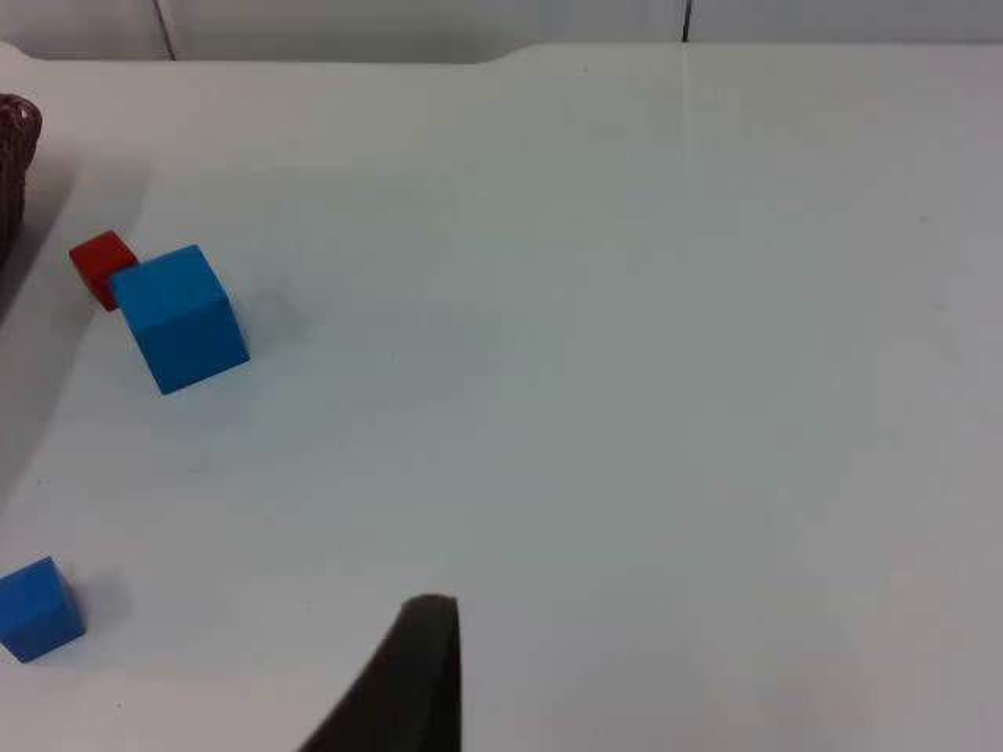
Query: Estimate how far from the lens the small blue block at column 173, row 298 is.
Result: Maybe 48.8 centimetres.
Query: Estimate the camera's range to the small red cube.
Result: About 54.3 centimetres from the camera.
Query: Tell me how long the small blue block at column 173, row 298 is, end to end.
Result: Approximately 6.8 centimetres.
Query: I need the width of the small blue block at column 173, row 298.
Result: It's about 4.8 centimetres across.
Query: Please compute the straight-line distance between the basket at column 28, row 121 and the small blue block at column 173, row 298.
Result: 17.1 centimetres
